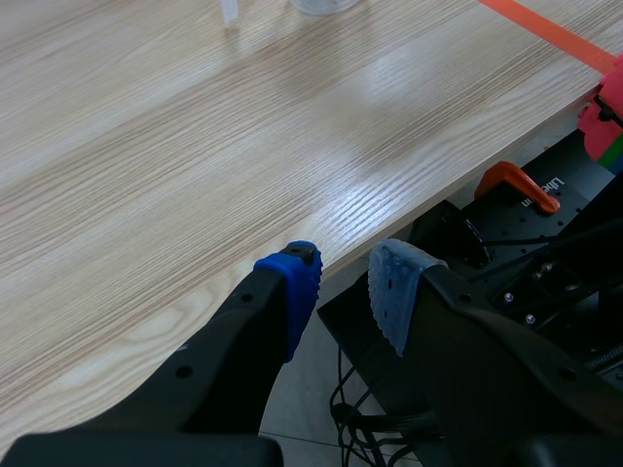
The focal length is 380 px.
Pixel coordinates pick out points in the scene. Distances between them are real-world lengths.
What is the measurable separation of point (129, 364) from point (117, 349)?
1.3 centimetres

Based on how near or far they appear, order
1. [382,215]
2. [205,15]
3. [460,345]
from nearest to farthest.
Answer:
[460,345] → [382,215] → [205,15]

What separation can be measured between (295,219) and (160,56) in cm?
21.9

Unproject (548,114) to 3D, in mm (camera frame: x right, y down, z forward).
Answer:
(161, -88, 261)

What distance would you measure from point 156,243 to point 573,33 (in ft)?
1.141

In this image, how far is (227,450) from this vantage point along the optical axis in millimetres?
47

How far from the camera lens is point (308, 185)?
259 millimetres

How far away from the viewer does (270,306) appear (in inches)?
4.13

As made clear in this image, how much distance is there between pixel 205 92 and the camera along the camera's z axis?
312 mm

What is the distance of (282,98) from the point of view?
299 millimetres

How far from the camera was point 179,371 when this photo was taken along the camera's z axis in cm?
7.8

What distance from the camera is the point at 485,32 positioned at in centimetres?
30.5

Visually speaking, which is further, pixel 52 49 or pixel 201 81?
pixel 52 49

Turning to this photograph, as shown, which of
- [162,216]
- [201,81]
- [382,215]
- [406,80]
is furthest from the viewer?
[201,81]

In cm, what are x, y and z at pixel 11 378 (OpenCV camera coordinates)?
(-17.9, 8.1, 22.3)

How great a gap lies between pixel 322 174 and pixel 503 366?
0.198 m

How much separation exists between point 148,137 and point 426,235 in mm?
341

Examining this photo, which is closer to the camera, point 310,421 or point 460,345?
point 460,345

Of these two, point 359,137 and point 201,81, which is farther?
point 201,81

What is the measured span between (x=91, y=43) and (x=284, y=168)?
25.8 centimetres

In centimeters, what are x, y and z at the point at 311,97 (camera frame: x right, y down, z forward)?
(-0.2, -11.1, 29.5)

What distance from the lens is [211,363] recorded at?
3.10 inches

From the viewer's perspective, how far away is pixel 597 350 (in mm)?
371
